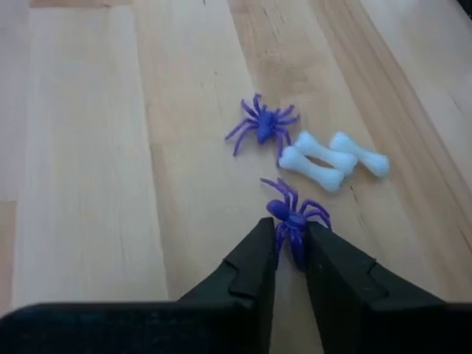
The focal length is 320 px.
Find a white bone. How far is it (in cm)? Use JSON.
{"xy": [327, 176], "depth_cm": 11.9}
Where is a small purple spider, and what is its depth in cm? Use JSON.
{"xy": [268, 122], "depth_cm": 12.6}
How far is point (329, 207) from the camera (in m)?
0.116
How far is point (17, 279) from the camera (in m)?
0.092
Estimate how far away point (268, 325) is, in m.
0.077
